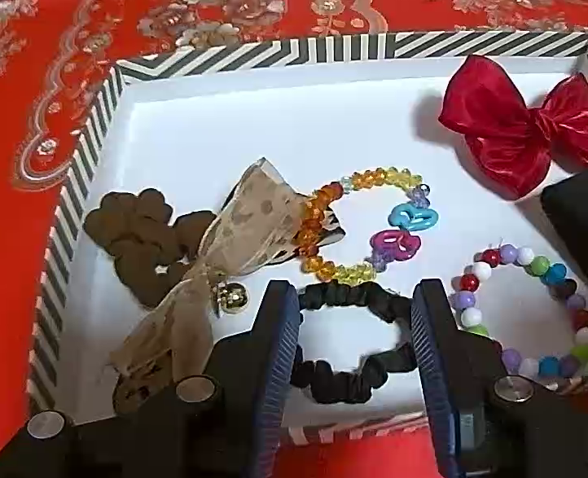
**Question:** Work out how far point column 61, row 146 is from the camera's viewpoint.
**Answer:** 30.9 centimeters

**Question:** Depth reading at point column 303, row 160?
**Answer:** 27.9 centimeters

**Question:** Work out how far point column 537, row 18 is from the camera's viewpoint.
**Answer:** 35.9 centimeters

**Question:** What distance separates point column 11, row 300 from point column 61, row 146?
**Answer:** 11.6 centimeters

**Question:** How far does the camera sit from point column 181, row 274?
**Answer:** 22.1 centimeters

**Question:** I'd like the distance from the camera to point column 211, row 438.
**Answer:** 7.8 centimeters

